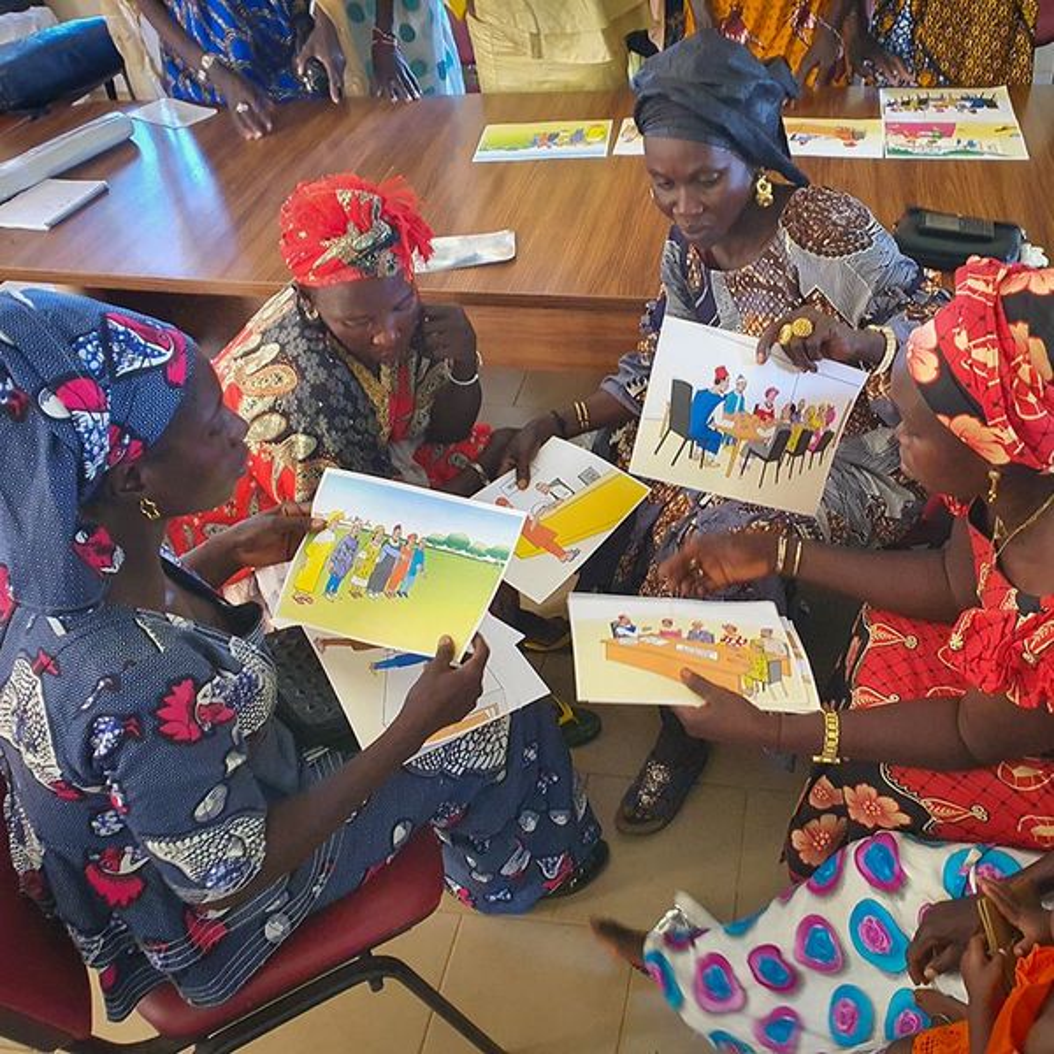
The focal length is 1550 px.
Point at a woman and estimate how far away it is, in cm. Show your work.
Position in the image: (745, 292)
Edge pixels: (661, 826), (759, 67)
Size in the image = √((759 - 661)² + (826 - 67)²) = 765 px
True size ≈ 112.3 cm
Distance = focal length · true size / size in the image = 1550 · 112.3 / 765 = 227.5 cm
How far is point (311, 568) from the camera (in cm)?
207.3
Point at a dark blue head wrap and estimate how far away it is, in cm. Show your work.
Position in the image: (719, 101)
Edge pixels: (643, 65), (807, 176)
Size in the image = √((807 - 643)² + (176 - 65)²) = 198 px
True size ≈ 27.7 cm
Distance = focal length · true size / size in the image = 1550 · 27.7 / 198 = 216.8 cm
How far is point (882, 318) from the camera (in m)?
2.272
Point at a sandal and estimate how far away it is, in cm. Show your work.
Position in the image: (656, 794)
Edge pixels: (619, 830), (708, 750)
Size in the image = √((708 - 619)² + (830 - 750)²) = 120 px
True size ≈ 19.5 cm
Distance = focal length · true size / size in the image = 1550 · 19.5 / 120 = 251.9 cm
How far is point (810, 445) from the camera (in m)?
2.250
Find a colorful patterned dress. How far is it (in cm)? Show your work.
Position in the image: (750, 303)
Edge pixels: (729, 594), (842, 194)
Size in the image = √((842 - 729)² + (594 - 194)²) = 416 px
True size ≈ 62.7 cm
Distance = focal length · true size / size in the image = 1550 · 62.7 / 416 = 233.6 cm
